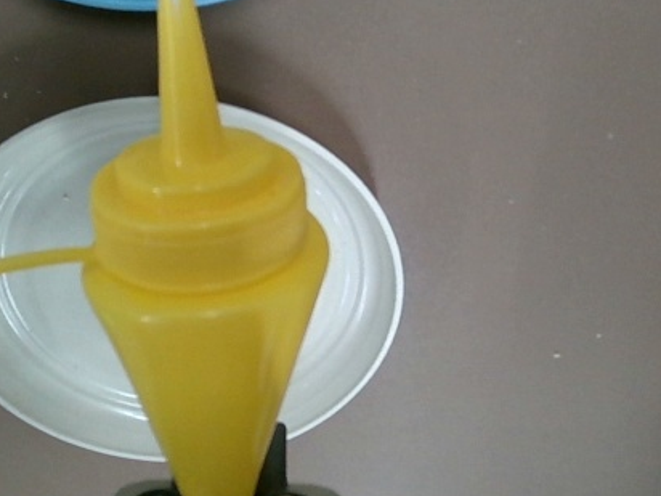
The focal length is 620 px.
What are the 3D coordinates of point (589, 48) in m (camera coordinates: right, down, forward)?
(0.103, -0.080, 0.254)

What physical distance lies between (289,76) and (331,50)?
0.061 ft

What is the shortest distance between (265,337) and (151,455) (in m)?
0.244

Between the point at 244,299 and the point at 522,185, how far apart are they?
0.208 meters

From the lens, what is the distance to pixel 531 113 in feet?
0.876

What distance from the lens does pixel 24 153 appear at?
0.217m

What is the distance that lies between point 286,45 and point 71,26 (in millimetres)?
78

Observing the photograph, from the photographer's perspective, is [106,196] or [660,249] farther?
[660,249]

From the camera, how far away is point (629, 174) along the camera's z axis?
0.962 ft

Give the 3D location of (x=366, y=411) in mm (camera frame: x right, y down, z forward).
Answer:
(20, 95, 365)

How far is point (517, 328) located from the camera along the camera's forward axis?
1.122ft

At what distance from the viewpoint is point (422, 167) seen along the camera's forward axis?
0.274 metres

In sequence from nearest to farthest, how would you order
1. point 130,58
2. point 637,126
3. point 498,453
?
point 130,58, point 637,126, point 498,453

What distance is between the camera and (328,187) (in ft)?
0.824

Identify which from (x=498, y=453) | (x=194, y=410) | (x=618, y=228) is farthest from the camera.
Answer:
(x=498, y=453)

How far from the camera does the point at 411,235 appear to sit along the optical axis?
0.967ft

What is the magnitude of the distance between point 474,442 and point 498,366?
2.64 inches

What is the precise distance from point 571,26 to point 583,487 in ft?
1.086

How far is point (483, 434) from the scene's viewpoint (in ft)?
1.293

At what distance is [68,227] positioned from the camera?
25.4cm

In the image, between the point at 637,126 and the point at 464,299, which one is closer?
the point at 637,126

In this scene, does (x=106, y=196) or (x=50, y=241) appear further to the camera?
(x=50, y=241)

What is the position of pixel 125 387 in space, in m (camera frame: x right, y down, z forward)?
(-0.105, 0.071, 0.312)
